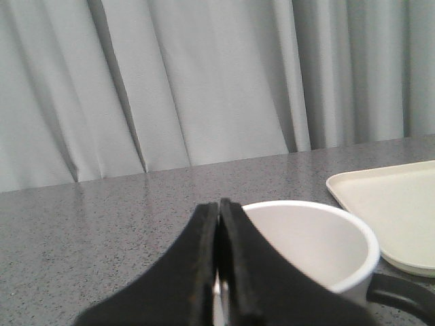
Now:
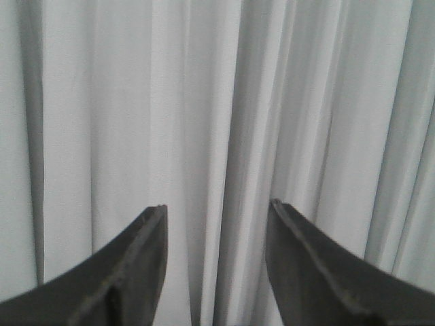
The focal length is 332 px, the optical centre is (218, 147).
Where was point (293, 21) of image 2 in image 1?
out of view
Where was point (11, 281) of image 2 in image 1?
[106, 133]
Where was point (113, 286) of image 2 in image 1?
on the gripper
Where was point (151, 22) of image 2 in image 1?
out of view
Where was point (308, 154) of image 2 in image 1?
out of view
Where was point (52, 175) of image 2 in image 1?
[112, 12]
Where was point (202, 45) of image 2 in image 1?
out of view
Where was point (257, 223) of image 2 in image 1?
[338, 27]
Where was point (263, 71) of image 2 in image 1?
out of view
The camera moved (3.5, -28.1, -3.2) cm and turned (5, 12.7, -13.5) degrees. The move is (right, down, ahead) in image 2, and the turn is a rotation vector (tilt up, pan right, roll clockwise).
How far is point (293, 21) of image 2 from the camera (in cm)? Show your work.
In image 1: out of view, so can't triangulate
Depth ≈ 60.1 cm
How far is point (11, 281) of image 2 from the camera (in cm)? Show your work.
In image 1: (106, 133)
Lens distortion: small
With the camera's turn undone = (106, 133) rotated by (-5, -12.7, 13.5) degrees = (21, 124)
Parallax in y = 124 - 281 = -157 px
Pixels from centre = 124 - 147 = -23 px
Depth = (focal length × move down - pixels from centre × move ahead) / parallax = (332 × (-28.1) - (-23) × (-3.2)) / (-157) = (-9329.2 - 73.6) / (-157) = -9402.8 / (-157) = 59.9 cm
